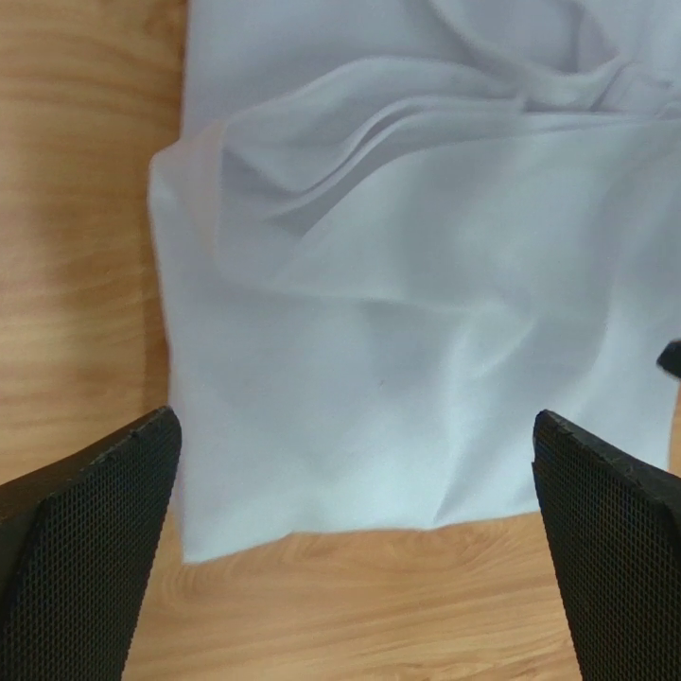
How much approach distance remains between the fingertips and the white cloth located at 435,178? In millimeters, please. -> approx. 105 millimeters
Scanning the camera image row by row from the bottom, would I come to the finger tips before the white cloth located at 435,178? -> yes
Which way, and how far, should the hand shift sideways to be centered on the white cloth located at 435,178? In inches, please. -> right: 1.1 inches
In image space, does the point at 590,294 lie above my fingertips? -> yes
